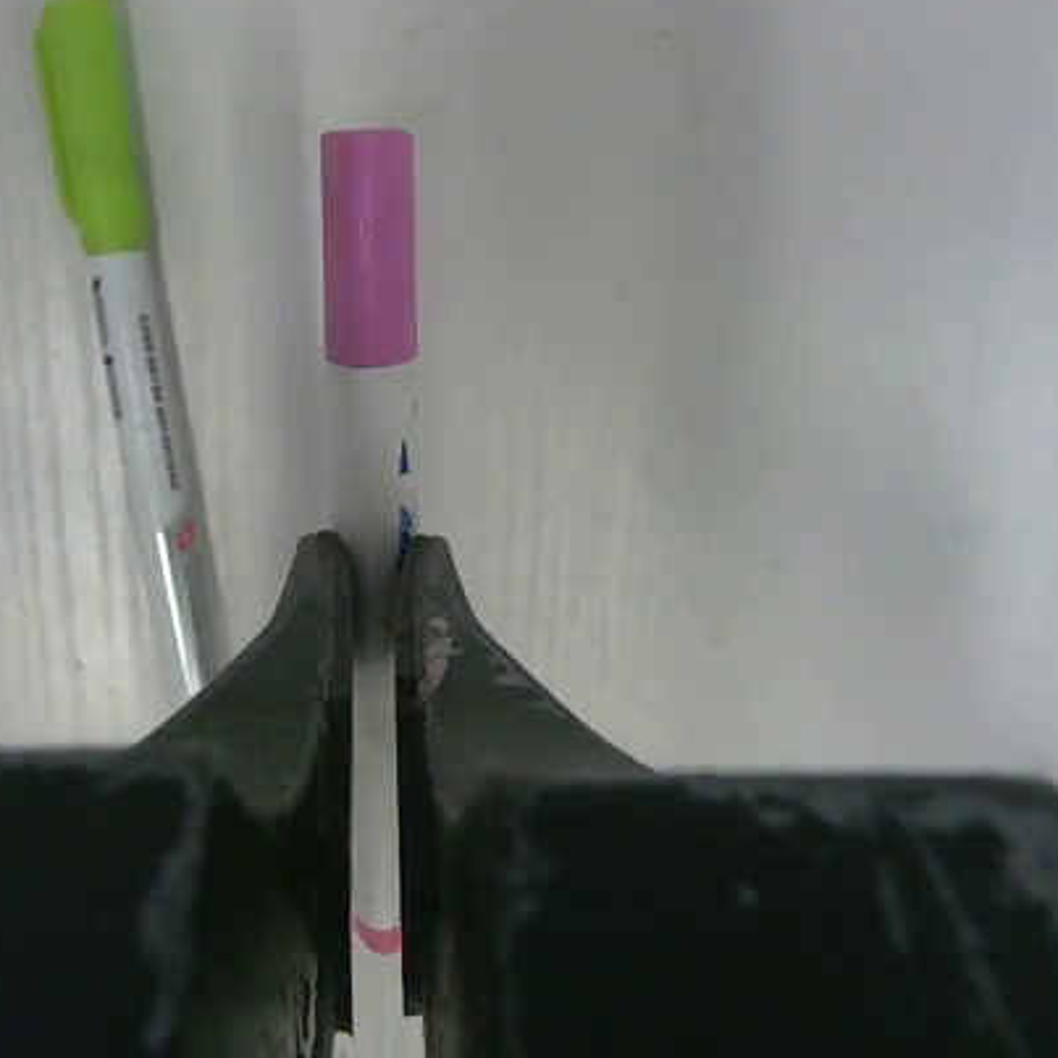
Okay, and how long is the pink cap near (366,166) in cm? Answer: 3.0 centimetres
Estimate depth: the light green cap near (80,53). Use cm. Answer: 16.4 centimetres
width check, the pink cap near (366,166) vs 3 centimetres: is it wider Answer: nope
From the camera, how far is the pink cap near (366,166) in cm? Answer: 13.0 centimetres
